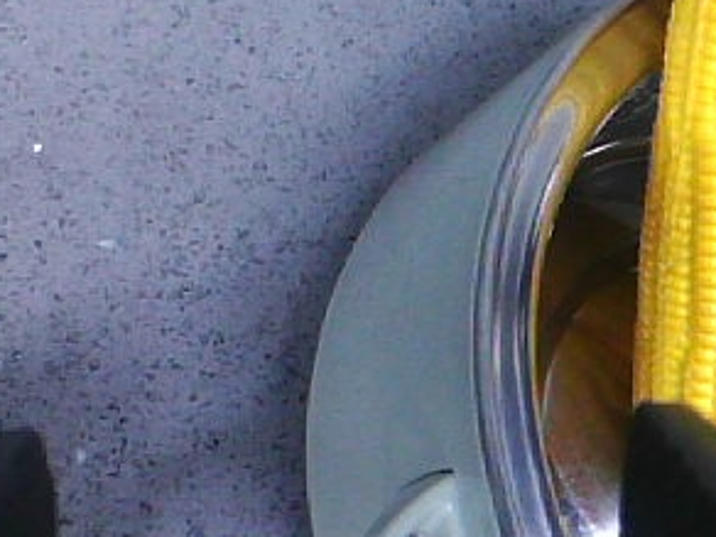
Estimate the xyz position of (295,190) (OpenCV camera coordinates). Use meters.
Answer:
(-0.020, -0.025, 0.386)

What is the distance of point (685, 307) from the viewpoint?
0.283 metres

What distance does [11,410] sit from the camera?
1.108ft

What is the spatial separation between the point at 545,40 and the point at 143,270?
17.2 cm

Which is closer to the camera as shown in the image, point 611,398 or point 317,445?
point 317,445

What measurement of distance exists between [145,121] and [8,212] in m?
0.052

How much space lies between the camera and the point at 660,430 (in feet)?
0.365

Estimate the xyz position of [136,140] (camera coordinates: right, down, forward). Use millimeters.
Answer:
(-69, -40, 373)

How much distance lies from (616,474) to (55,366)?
165mm

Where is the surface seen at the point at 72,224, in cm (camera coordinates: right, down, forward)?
(-8.5, -1.3, 35.9)

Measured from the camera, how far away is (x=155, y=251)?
365 millimetres

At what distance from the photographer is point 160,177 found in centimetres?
37.3

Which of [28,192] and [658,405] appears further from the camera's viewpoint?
[28,192]

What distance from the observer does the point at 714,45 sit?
259 mm

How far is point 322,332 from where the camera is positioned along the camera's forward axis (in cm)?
34.4

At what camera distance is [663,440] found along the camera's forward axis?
10.9 cm

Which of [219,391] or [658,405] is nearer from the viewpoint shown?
[658,405]

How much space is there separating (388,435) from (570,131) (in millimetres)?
78

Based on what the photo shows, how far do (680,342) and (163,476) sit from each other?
0.490 ft

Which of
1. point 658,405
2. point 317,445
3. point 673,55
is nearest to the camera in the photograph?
point 658,405

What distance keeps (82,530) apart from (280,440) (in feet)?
0.203

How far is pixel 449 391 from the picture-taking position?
0.810 feet

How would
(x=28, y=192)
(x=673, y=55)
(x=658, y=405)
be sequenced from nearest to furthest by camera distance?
1. (x=658, y=405)
2. (x=673, y=55)
3. (x=28, y=192)
